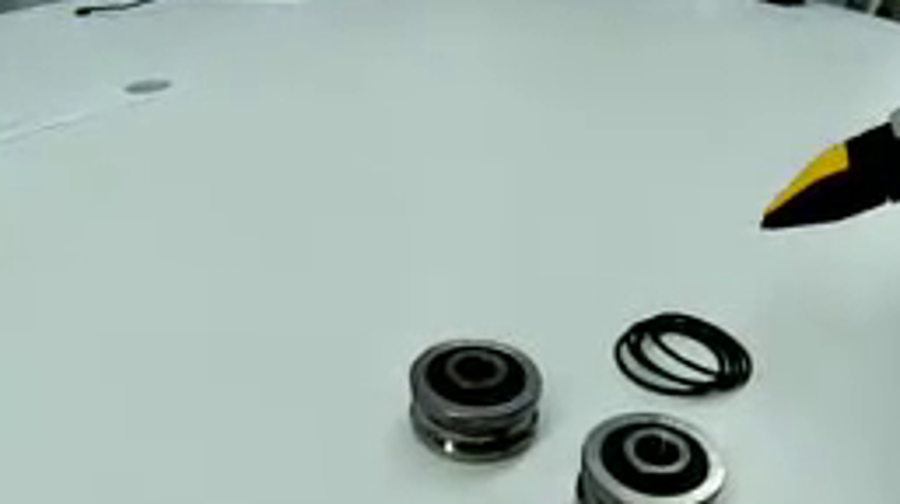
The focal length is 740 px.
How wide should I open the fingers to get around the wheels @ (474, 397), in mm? around 40 mm
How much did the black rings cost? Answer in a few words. Can't tell from the photo.
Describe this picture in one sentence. Two grooved metal wheels with black centers and a small pile of thin black rings sit on a pale tabletop, with a yellow and black pointed tip reaching in from the right.
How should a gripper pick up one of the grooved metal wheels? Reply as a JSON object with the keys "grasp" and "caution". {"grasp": "close the jaws on opposite sides of the outer rim", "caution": "hold it firmly, since the smooth round metal could slip or roll"}
